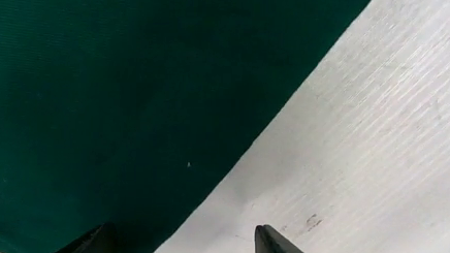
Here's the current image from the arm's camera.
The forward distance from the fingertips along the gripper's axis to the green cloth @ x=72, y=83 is 26 mm.
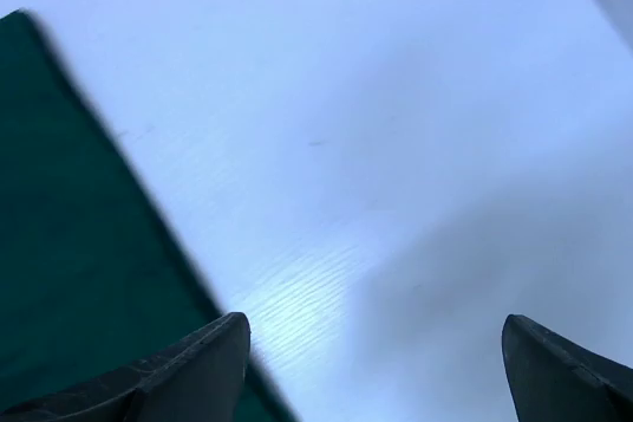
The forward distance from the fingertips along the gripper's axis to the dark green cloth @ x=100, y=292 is 80 mm.
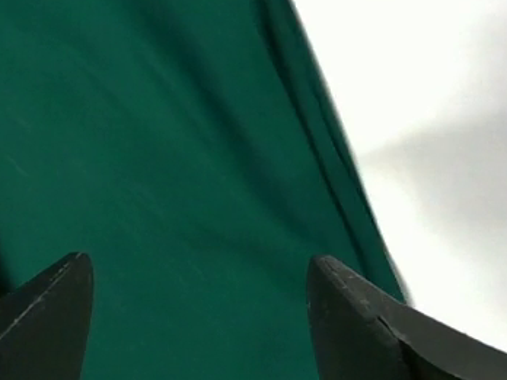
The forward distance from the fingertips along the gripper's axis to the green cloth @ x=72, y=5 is 161 mm.
